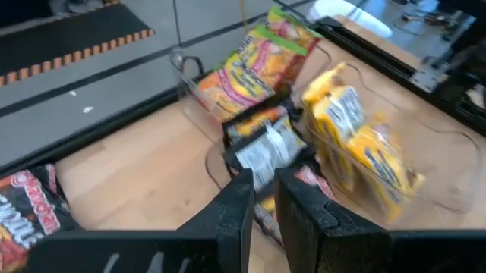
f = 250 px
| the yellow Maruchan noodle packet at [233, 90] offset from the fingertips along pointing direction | 12.7 inches |
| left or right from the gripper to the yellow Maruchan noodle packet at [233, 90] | Left |
